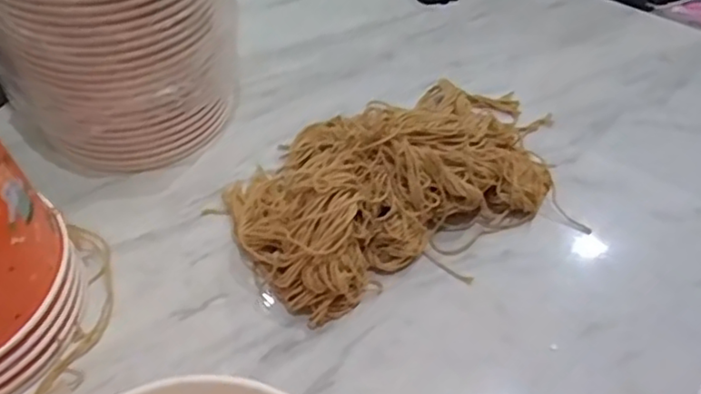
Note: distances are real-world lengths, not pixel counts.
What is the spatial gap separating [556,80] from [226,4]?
320 mm

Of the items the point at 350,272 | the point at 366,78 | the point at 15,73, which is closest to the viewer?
the point at 350,272

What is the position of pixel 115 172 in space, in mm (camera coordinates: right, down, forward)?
(-193, -20, 524)

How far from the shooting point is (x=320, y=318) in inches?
17.13

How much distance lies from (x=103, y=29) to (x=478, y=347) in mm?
333

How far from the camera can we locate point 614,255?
49.0 centimetres

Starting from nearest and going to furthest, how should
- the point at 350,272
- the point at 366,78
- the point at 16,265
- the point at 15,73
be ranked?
the point at 16,265 < the point at 350,272 < the point at 15,73 < the point at 366,78

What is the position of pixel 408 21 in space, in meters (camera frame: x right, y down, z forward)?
(0.062, -0.189, 0.685)

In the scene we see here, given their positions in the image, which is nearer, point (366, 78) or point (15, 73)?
point (15, 73)

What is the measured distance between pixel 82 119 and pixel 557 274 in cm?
37.9

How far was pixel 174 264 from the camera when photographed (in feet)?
1.541

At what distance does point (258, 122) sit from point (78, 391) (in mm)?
271

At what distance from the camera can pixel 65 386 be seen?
405mm

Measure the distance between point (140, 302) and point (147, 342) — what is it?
33mm

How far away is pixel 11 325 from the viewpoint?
37.1cm

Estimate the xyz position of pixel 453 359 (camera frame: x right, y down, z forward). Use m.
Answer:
(0.070, 0.110, 0.433)

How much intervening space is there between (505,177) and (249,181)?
0.673 feet

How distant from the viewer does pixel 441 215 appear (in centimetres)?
48.3

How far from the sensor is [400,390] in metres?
0.419

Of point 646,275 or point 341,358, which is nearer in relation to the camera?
point 341,358

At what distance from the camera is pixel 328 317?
1.446 feet

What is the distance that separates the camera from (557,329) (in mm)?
451
